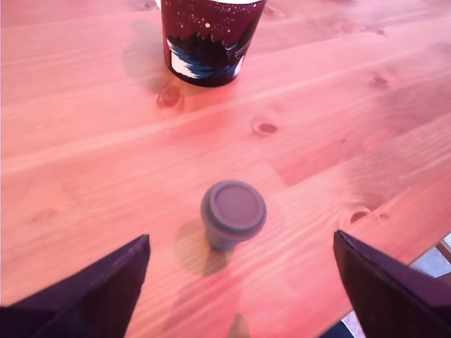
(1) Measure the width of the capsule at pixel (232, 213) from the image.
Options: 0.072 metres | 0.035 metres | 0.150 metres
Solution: 0.035 metres
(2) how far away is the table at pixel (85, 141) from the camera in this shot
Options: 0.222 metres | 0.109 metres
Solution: 0.222 metres
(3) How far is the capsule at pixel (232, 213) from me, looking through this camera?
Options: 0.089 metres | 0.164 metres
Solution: 0.164 metres
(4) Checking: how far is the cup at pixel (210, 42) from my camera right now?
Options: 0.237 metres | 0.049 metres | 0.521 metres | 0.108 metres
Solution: 0.237 metres
